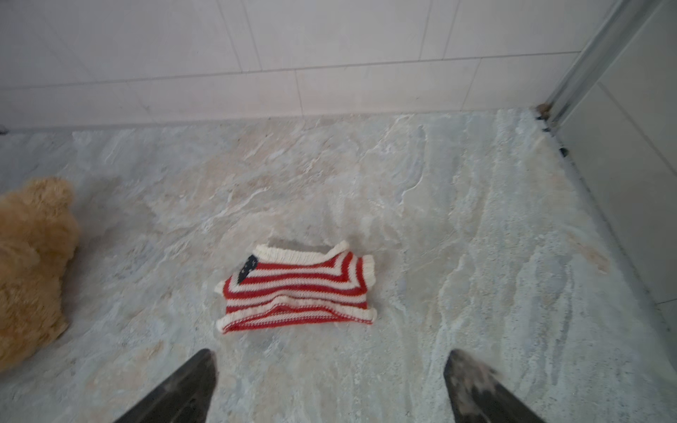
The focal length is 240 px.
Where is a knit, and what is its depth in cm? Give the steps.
Position in the image: (290, 287)
Endpoints: (215, 290), (375, 281)
Size in pixels = √((375 − 215)² + (290 − 281)²) = 160 px
Physical size ≈ 19.2 cm
Distance from the camera = focal length × physical size / size in pixels = 240 × 19.2 / 160 = 28.8 cm
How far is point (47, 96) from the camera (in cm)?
48.9
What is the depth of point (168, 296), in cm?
31.5
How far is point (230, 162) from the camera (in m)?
0.426
